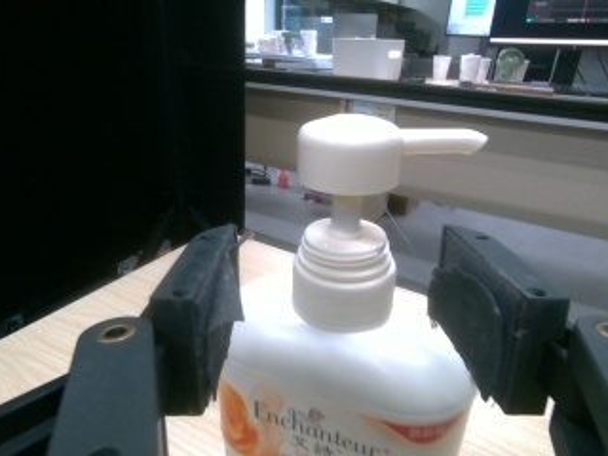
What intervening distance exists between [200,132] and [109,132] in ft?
0.924

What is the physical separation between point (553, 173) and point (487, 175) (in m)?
0.203

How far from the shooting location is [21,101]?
1060mm

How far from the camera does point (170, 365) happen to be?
0.233 ft

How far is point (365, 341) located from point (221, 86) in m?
1.240

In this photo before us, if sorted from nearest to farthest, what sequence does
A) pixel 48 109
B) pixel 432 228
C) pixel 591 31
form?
pixel 48 109 < pixel 591 31 < pixel 432 228

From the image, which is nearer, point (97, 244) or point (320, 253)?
point (320, 253)

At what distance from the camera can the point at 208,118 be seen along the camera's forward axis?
1333 millimetres

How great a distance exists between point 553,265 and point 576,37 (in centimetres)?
94.2

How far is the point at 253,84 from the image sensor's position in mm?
1251

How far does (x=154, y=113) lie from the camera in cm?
136.6

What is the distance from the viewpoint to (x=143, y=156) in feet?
4.692

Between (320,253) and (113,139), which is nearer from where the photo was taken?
(320,253)

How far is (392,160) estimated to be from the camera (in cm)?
12.2

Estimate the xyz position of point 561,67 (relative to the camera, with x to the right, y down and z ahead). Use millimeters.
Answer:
(1031, -644, 1647)

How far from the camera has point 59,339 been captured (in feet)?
1.283

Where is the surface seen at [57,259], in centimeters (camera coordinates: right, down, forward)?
(-78.3, 10.0, 130.3)

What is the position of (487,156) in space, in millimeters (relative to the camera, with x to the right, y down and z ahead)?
(637, -248, 1435)

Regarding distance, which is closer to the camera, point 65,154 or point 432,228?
point 65,154

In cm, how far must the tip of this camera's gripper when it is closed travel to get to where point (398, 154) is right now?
3.7

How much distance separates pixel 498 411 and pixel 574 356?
0.318m

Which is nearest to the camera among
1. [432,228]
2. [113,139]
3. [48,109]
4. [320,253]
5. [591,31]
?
[320,253]

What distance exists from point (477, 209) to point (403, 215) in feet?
2.457

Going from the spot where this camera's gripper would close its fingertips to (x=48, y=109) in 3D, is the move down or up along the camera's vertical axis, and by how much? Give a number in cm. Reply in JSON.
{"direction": "up", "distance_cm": 33.4}

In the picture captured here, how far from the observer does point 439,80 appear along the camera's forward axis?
170.6 centimetres

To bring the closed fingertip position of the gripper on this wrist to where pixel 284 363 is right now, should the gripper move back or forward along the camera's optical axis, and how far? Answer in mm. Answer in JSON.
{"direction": "forward", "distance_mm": 29}

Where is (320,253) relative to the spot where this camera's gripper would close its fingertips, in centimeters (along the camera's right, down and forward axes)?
(-0.3, 0.2, 2.5)
